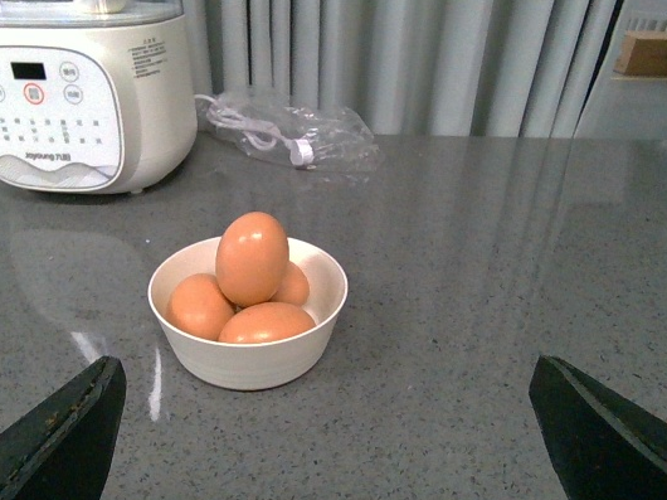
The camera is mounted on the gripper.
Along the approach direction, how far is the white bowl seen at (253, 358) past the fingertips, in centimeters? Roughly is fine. 13 centimeters
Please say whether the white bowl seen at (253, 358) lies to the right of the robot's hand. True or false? false
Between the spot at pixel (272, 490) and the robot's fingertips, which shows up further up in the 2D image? the robot's fingertips
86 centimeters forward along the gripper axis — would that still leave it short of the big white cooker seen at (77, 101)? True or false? false
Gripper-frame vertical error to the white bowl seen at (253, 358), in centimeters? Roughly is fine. down 11 centimeters
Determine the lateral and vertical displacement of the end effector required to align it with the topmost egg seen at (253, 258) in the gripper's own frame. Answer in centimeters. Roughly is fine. left 2 centimeters, then down 7 centimeters
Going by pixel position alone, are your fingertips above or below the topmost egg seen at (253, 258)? below
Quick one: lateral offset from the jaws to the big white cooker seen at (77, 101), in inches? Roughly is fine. left 7 inches
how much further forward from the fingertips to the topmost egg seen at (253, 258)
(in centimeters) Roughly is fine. 17 centimeters
